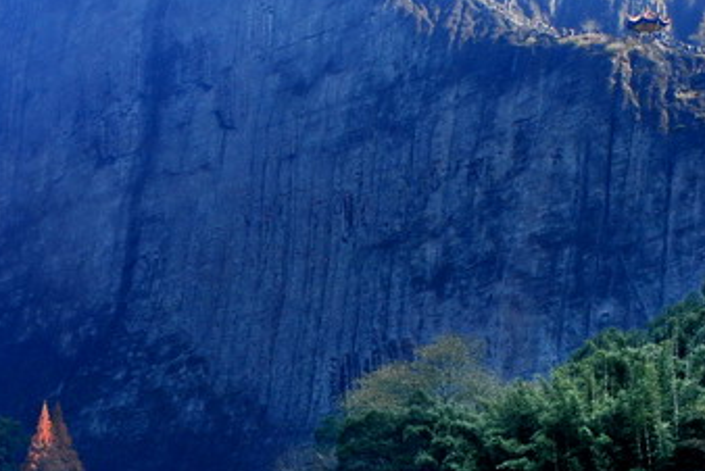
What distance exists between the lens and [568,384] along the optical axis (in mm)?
41073

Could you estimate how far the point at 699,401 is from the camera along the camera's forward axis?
1520 inches

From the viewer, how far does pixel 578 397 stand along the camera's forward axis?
3959 cm

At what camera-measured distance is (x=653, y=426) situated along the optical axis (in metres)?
38.1

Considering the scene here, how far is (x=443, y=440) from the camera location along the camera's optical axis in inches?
1828

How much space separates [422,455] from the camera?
47.5 metres

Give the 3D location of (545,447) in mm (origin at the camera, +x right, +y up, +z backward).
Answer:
(5159, -5673, -38976)

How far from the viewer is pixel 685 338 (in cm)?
5558

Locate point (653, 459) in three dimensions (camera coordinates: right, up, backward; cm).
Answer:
(780, -582, -3779)

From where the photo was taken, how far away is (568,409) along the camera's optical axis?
39.3m

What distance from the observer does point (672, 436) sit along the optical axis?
3787 cm
